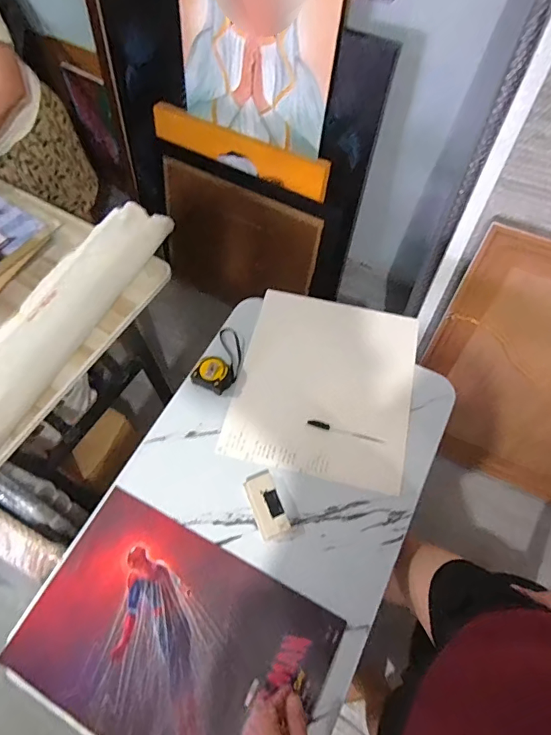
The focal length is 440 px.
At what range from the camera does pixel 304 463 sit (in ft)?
2.670

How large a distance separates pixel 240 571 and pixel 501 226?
2.899 feet

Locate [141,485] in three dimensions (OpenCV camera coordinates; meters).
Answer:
(-0.241, 0.211, 0.789)

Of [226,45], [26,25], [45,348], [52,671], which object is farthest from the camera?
[26,25]

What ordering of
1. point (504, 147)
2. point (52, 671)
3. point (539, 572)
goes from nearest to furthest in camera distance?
point (52, 671) → point (504, 147) → point (539, 572)

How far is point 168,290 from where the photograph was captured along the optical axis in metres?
1.660

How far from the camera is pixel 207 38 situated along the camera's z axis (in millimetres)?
1198

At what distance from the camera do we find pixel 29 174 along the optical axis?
1.156 m

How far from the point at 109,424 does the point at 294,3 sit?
3.912ft

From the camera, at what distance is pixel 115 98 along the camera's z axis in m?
1.570

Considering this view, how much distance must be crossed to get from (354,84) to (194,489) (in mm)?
1058

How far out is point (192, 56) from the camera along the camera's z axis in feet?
4.097

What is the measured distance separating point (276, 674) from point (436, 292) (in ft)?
3.117

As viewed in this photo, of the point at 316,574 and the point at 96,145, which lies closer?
the point at 316,574

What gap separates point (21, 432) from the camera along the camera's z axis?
770mm

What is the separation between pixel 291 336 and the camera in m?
0.920

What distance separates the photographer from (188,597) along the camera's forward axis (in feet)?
2.349

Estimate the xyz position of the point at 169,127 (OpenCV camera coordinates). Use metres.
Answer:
(-0.343, -0.775, 1.418)

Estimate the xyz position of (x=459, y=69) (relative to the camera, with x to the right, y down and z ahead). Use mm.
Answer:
(455, -737, 1088)

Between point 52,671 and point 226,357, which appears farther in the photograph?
point 226,357

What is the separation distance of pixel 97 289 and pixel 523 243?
90.8 cm

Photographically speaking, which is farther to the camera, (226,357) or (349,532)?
(226,357)

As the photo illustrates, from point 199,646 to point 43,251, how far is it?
0.834 meters
